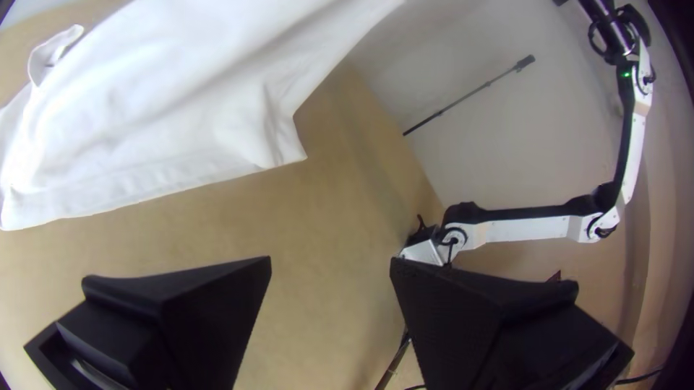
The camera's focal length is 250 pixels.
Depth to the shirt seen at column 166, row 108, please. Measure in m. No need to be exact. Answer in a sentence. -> The shirt seen at column 166, row 108 has a depth from the camera of 0.22 m.
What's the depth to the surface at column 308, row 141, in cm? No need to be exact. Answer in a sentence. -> The surface at column 308, row 141 has a depth from the camera of 37 cm.
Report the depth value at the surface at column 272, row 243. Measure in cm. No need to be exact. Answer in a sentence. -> From where the picture was taken, the surface at column 272, row 243 is about 27 cm away.
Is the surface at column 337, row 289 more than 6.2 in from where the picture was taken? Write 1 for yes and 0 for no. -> 1
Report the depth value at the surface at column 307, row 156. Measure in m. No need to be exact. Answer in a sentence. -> Looking through the camera, the surface at column 307, row 156 is about 0.36 m away.
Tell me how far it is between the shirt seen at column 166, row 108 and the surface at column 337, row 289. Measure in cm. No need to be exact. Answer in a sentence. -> Going straight from the shirt seen at column 166, row 108 to the surface at column 337, row 289 covers 30 cm.
